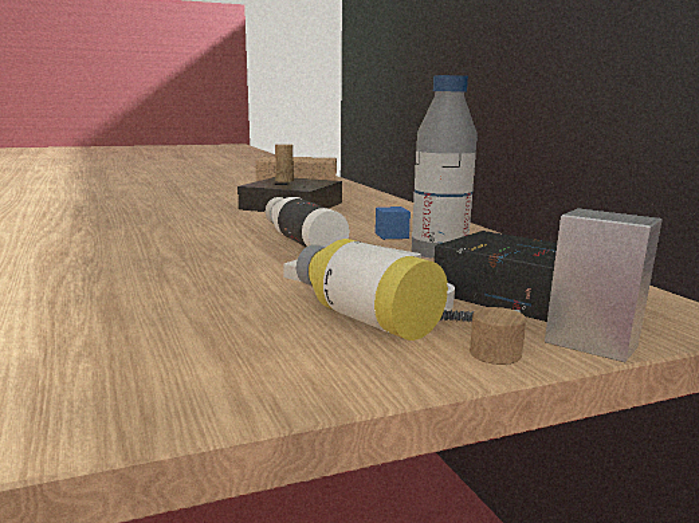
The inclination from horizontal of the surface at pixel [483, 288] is 90 deg.
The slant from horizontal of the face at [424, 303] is 90 deg.
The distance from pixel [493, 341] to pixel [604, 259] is 3 inches.
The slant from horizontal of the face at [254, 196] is 90 deg.
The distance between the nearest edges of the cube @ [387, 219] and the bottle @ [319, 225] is 2 inches.
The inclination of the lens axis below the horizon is 15 deg.
